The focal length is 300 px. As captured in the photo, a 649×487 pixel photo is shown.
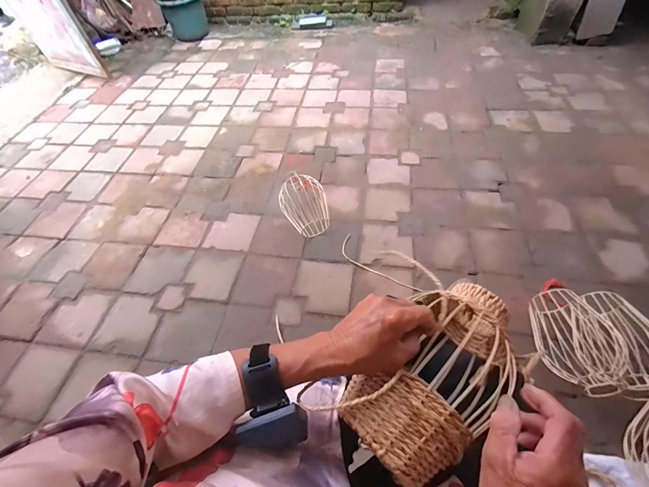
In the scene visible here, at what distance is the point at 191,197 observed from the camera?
4.454 feet

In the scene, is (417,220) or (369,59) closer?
(417,220)

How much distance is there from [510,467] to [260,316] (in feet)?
2.64

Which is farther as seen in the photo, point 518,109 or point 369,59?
point 369,59

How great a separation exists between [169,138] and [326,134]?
863 millimetres

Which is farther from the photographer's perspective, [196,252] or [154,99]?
[154,99]

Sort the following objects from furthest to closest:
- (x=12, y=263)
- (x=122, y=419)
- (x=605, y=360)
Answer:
(x=12, y=263), (x=605, y=360), (x=122, y=419)

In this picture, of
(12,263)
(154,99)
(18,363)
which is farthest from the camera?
(154,99)

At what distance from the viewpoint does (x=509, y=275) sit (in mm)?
1029

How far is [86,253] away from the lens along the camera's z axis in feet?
3.91

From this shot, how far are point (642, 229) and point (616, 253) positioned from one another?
24.9 cm

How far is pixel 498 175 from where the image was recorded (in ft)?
4.26

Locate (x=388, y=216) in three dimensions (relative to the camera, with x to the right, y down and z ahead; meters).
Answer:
(0.258, -0.110, 1.199)

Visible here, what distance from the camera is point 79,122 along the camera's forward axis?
1.85 metres

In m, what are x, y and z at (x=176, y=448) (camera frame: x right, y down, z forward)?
(-0.141, 0.195, 0.281)

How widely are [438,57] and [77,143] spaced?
2.31 metres

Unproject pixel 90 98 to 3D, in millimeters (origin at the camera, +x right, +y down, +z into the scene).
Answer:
(-1591, -986, 2016)

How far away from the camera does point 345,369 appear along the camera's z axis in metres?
0.31

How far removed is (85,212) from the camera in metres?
1.36

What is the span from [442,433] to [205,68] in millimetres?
2596

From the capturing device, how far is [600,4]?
183.0 cm

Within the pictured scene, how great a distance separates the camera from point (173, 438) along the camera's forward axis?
10.94 inches

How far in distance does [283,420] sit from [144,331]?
0.86 metres
